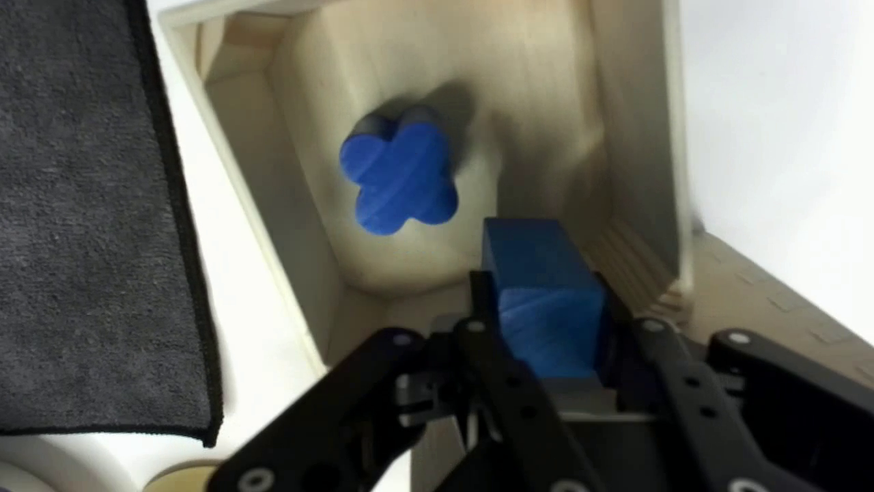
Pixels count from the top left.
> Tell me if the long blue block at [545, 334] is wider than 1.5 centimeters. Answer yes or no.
yes
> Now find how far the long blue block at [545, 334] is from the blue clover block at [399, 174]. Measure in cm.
6.9
